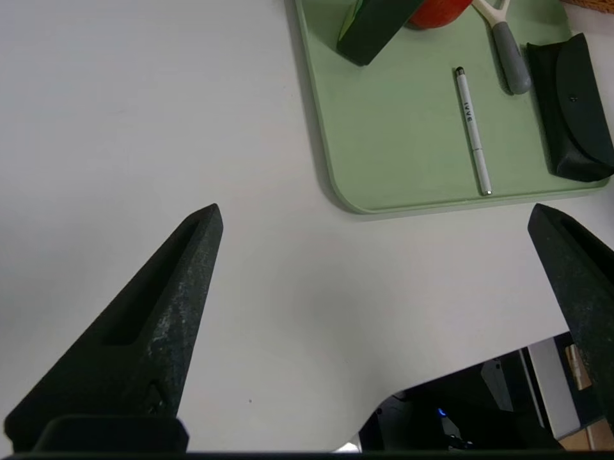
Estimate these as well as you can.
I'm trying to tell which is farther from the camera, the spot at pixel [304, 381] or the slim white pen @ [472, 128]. the slim white pen @ [472, 128]
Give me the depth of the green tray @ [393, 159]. approximately 0.365 meters
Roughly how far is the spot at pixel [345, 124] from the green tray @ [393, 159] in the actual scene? approximately 0.054 meters
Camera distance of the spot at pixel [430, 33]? approximately 0.411 meters
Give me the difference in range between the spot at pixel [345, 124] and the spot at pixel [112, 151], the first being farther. approximately 0.068 meters
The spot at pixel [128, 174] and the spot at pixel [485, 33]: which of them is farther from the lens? the spot at pixel [485, 33]
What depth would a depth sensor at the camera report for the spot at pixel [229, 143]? approximately 0.314 meters
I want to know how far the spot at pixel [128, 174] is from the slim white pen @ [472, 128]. approximately 0.314 meters
